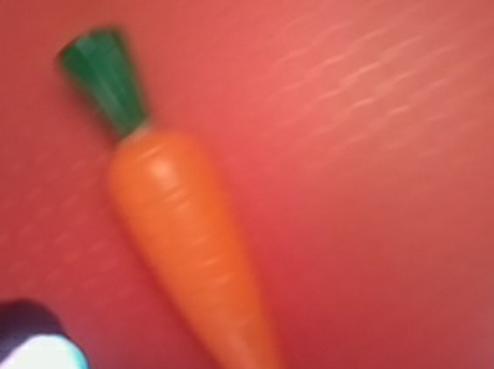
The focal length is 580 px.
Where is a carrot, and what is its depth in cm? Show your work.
Location: (163, 182)
Endpoints: (143, 257), (231, 213)
Size in the image = sqrt((231 - 143)**2 + (257 - 213)**2) = 98 px
Physical size ~ 3.1 cm
Depth = focal length * physical size / size in the image = 580 * 3.1 / 98 = 18.3 cm
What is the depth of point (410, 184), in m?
0.200
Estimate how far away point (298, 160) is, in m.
0.198
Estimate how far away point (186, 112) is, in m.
0.196
